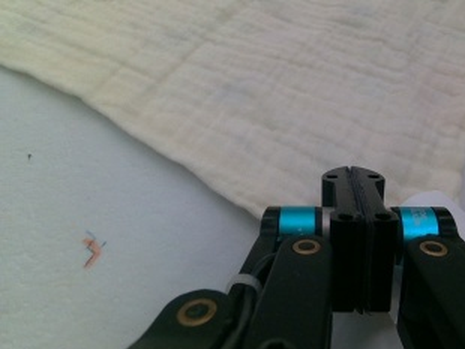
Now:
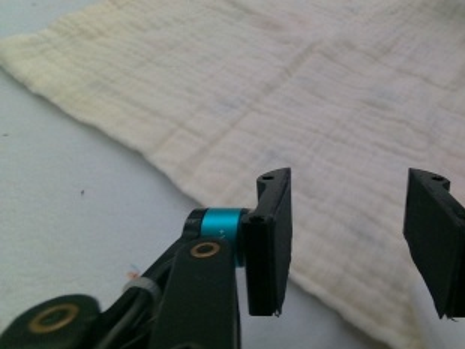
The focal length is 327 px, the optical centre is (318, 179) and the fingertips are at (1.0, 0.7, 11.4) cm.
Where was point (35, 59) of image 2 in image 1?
out of view
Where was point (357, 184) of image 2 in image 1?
[324, 111]
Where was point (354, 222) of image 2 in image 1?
[321, 152]
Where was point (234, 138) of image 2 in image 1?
[185, 73]
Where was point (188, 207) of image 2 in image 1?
[137, 152]
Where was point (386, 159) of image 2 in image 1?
[358, 82]
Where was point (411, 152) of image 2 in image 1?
[388, 72]
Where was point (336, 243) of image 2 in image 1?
[304, 178]
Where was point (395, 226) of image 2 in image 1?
[365, 153]
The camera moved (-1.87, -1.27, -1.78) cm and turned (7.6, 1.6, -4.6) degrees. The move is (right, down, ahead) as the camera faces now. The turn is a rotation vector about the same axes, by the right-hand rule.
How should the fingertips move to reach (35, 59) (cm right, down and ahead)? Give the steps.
In image 1: out of view, so can't triangulate
Depth by eye ≈ 19.9 cm
Right of the camera ≈ -17.4 cm
Down from the camera ≈ -7.4 cm
From the fingertips = (right, down, depth) - fingertips = (-17.4, -7.4, 19.9) - (1.0, 0.7, 11.4) = (-18.4, -8.1, 8.5) cm
Between the fingers? no
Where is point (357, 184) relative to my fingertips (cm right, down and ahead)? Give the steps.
In image 1: (324, 111)
Lens distortion: small
Corrected for the turn = (324, 111) rotated by (-7.6, -1.6, 4.6) degrees = (318, 156)
Parallax in x = 318 - 357 = -39 px
Pixels from centre = 318 - 318 = 0 px
Depth = (focal length · move right - pixels from centre · move ahead) / parallax = (327 · (-1.87) - 0 · (-1.78)) / (-39) = (-611.49 - 0) / (-39) = -611.49 / (-39) = 15.7 cm
Right of the camera = (x - centre x) · depth / focal length = (357 - 318) · 15.7 / 327 = 1.9 cm
Down from the camera = (y - centre y) · depth / focal length = (184 - 179) · 15.7 / 327 = 0.2 cm
From the fingertips = (right, down, depth) - fingertips = (1.9, 0.2, 15.7) - (1.0, 0.7, 11.4) = (0.9, -0.5, 4.3) cm
Between the fingers? no
